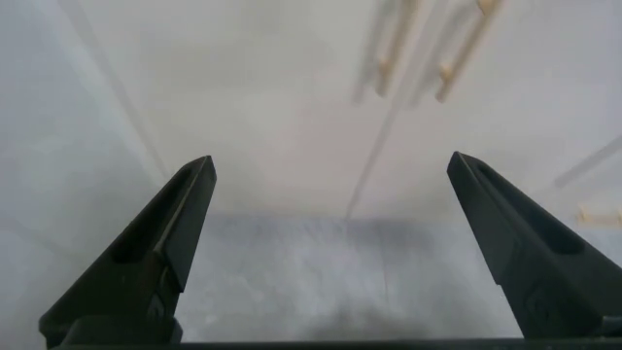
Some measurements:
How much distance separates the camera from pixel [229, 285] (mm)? 789 mm
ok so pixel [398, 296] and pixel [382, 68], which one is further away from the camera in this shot pixel [398, 296]
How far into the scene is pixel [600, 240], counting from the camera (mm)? 976 mm
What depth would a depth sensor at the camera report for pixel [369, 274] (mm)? 834 mm
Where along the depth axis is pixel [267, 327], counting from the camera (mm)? 750 mm
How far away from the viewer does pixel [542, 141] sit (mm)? 524 mm
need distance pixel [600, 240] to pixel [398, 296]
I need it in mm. 717 mm
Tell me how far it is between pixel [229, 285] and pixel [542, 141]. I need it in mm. 727 mm
